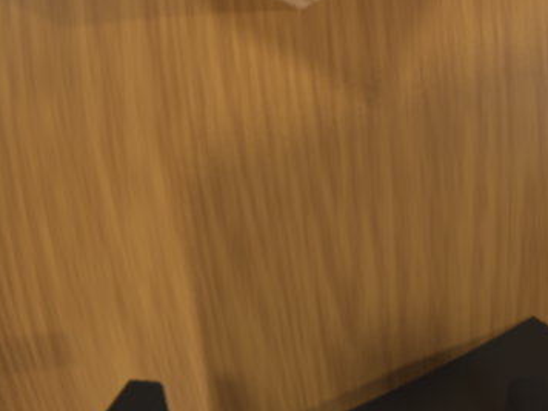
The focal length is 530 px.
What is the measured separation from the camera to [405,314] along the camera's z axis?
20.5cm

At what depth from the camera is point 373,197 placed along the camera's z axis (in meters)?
0.19

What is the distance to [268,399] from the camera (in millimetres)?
200

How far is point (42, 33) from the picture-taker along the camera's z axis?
0.515 ft

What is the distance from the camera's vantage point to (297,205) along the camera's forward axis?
0.19m

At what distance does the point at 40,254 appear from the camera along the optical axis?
6.76 inches

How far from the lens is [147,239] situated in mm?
178

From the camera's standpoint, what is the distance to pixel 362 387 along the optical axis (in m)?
0.21

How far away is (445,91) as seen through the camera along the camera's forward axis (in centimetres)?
18.9
